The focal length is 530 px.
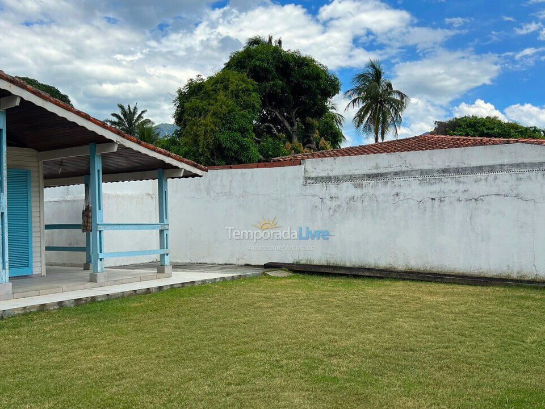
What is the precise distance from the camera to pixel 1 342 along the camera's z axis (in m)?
5.59

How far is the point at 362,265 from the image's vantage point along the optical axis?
1140cm

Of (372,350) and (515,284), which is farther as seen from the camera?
(515,284)

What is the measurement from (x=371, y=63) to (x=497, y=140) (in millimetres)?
19238

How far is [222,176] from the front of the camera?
1327cm

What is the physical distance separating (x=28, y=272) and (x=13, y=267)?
339 millimetres

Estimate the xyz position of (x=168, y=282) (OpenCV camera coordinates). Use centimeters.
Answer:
(-186, 139, 962)

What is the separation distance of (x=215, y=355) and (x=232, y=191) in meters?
8.23

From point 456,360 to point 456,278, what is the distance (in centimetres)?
540

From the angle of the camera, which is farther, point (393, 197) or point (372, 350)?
point (393, 197)

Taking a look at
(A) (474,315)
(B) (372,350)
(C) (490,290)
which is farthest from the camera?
(C) (490,290)

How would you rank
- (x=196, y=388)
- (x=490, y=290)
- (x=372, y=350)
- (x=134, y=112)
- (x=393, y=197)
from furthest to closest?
1. (x=134, y=112)
2. (x=393, y=197)
3. (x=490, y=290)
4. (x=372, y=350)
5. (x=196, y=388)

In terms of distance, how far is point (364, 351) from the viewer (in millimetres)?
5163

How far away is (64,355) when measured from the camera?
5.13 meters

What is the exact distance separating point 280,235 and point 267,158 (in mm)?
13703

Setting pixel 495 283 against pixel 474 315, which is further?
pixel 495 283

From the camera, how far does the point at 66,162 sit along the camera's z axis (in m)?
10.8

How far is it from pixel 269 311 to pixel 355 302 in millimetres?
1463

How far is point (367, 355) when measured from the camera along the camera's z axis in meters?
5.03

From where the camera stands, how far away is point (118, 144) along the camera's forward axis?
8.86 meters

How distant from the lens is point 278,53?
91.0 ft

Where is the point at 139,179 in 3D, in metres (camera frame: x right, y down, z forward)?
(-2.78, -0.53, 11.23)

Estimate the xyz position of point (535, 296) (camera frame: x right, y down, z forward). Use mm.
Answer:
(4172, 1456, 8407)
